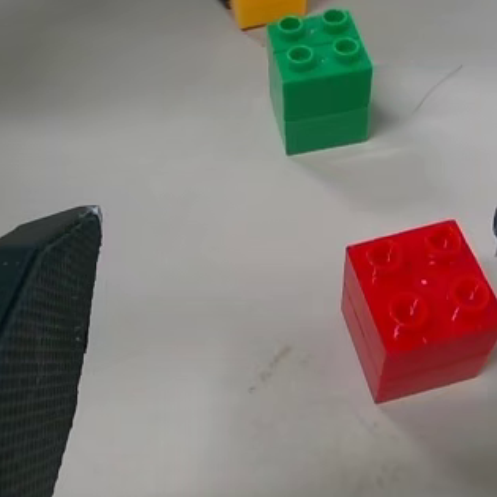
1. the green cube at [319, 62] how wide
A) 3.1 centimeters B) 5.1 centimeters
A
